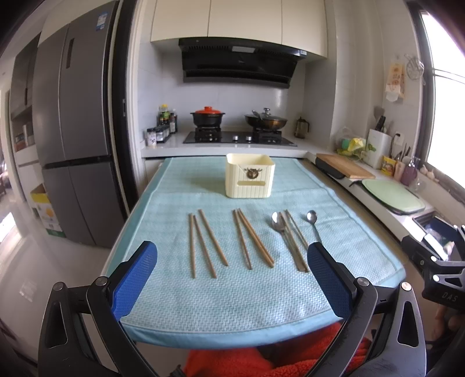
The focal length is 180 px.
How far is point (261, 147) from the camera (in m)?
1.044
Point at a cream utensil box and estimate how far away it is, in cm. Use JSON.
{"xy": [249, 173], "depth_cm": 58.1}
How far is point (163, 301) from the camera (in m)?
0.276
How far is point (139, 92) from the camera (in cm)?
81.6
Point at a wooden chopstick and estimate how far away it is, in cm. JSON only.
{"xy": [202, 215], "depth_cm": 52.5}
